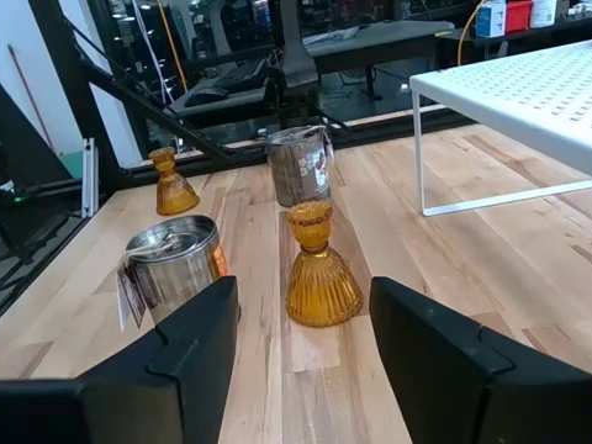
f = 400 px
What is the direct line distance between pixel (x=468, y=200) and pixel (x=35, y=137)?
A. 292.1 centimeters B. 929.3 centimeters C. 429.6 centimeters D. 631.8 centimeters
A. 292.1 centimeters
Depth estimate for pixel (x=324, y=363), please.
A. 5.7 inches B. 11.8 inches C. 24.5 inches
B. 11.8 inches
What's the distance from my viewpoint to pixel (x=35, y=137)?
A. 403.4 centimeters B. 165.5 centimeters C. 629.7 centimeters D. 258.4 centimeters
D. 258.4 centimeters
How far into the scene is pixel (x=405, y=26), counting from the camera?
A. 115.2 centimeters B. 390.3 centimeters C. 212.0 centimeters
A. 115.2 centimeters
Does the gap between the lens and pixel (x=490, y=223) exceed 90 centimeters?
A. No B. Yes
A. No
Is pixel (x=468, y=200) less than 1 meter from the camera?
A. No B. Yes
B. Yes
